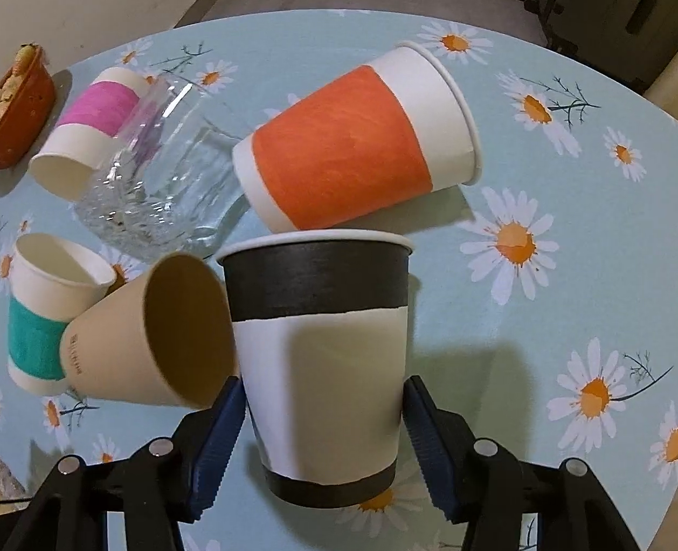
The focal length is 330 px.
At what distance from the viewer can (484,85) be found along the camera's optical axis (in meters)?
0.176

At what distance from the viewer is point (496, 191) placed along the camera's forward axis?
0.532 feet

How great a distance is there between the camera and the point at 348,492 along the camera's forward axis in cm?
9.3

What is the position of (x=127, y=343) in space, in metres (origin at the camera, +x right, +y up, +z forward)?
(-0.079, -0.024, 0.104)

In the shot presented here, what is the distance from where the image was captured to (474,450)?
7.1 cm

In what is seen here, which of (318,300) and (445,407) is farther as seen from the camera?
(445,407)

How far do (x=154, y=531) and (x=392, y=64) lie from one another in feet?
0.514

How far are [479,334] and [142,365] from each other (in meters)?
0.149

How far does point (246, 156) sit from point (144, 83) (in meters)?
0.157

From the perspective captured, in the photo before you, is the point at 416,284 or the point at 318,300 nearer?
the point at 318,300

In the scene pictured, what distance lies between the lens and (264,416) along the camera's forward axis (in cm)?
9.8

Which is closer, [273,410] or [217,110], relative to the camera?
[273,410]

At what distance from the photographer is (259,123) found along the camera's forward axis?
0.623ft

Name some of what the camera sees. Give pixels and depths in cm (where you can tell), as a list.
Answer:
- teal-banded cup (39,316): 12.7 cm
- pink-banded cup (87,123): 14.7 cm
- black-banded white paper cup (325,365): 9.1 cm
- orange-banded cup (352,144): 11.6 cm
- brown cup (152,338)
- clear glass (158,182)

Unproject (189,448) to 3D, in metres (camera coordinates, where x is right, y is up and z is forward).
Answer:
(-0.038, -0.044, 0.070)

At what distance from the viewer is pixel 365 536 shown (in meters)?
0.135

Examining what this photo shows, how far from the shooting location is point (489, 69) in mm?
178

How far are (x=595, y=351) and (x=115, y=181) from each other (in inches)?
10.19
